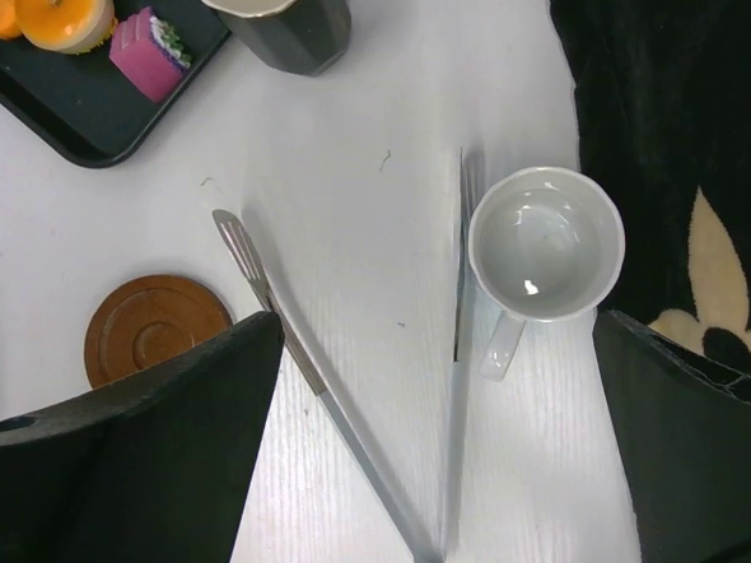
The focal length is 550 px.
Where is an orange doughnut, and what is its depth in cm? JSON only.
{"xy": [64, 3], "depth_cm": 39.4}
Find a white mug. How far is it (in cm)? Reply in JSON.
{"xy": [546, 228], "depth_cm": 38.7}
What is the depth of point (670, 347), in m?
0.115
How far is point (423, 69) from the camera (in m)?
0.407
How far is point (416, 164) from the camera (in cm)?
40.2
